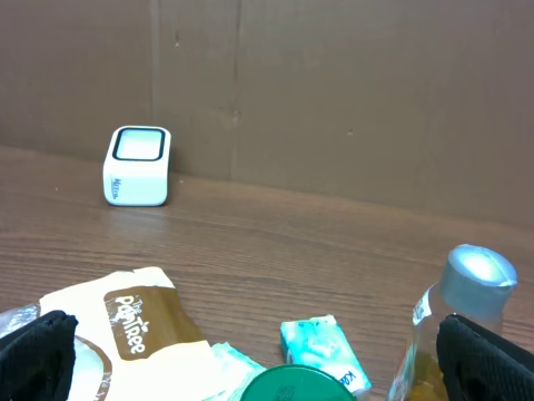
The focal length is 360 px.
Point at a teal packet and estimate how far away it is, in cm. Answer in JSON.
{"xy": [316, 346], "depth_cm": 29.1}
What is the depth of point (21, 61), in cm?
64.5
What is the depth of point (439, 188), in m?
0.58
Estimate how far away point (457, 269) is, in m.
0.18
